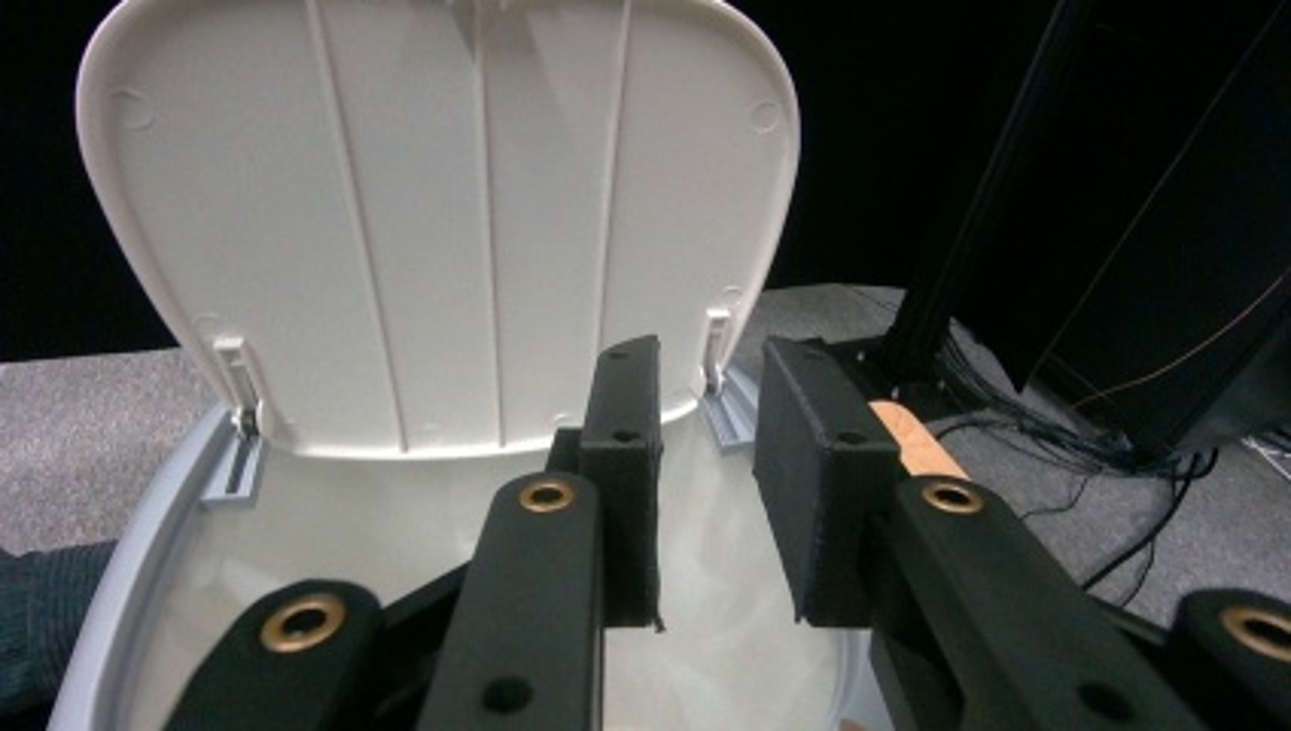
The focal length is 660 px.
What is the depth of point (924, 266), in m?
1.440
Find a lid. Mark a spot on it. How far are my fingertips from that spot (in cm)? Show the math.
Where the fingertips would meet: pixel (696, 403), depth ≈ 11.2 cm
Lid: pixel (436, 190), depth ≈ 16.8 cm
Forward = object depth - fingertip depth = 16.8 - 11.2 = 5.6 cm
Right of the fingertips ≈ -6.1 cm
Down from the fingertips ≈ -5.1 cm
Distance = √(forward² + right² + down²) = √(5.6² + (-6.1)² + (-5.1)²) = 9.7 cm
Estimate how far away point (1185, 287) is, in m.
1.182
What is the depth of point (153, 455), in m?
1.213
